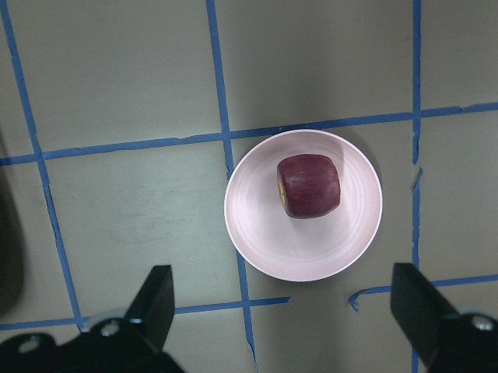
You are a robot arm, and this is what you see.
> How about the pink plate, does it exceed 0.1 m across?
Yes
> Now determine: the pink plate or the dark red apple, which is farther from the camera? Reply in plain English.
My answer is the pink plate.
